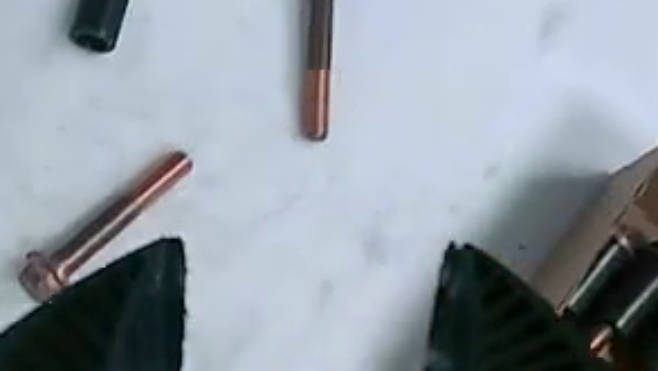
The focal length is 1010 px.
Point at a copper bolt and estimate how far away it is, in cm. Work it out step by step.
Location: (99, 228)
Edge pixels: (24, 287), (192, 166)
Span in pixels = sqrt((192 - 24)^2 + (287 - 166)^2) = 207 px
True span ≈ 7.0 cm
Distance from the camera = focal length * true span / span in pixels = 1010 * 7.0 / 207 = 34.2 cm
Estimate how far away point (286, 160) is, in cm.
37.3
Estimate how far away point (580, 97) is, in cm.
41.4
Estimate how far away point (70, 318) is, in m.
0.11
